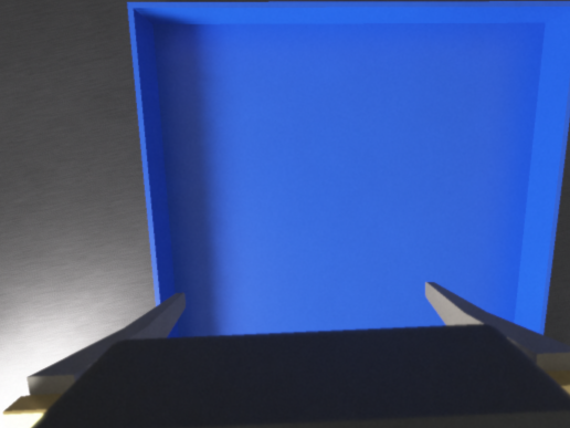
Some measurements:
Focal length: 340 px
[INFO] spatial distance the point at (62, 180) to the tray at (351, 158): 23 cm
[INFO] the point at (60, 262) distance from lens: 30 cm
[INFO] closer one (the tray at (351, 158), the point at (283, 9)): the point at (283, 9)
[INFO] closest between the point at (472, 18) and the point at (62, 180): the point at (472, 18)
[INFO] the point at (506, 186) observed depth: 27 cm
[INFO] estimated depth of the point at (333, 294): 29 cm
